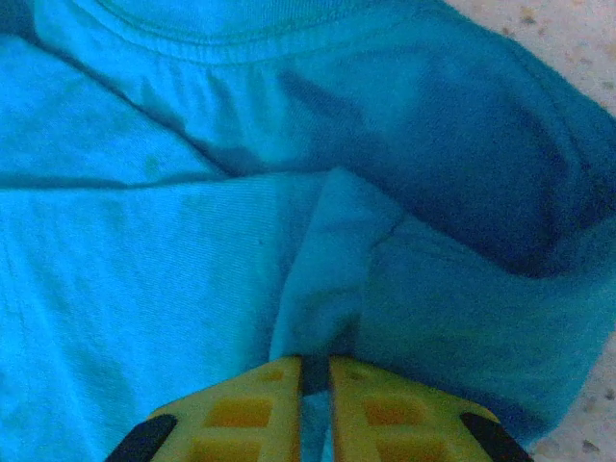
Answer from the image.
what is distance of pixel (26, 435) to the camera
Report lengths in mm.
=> 144mm, roughly.
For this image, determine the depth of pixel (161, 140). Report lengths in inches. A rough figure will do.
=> Roughly 5in from the viewpoint.
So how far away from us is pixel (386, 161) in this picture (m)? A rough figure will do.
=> Approximately 0.09m.
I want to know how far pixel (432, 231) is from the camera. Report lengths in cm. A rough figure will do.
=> I'd estimate 9cm.
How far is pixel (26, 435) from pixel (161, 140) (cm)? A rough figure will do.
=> It comes to 13cm.
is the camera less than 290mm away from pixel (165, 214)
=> Yes.
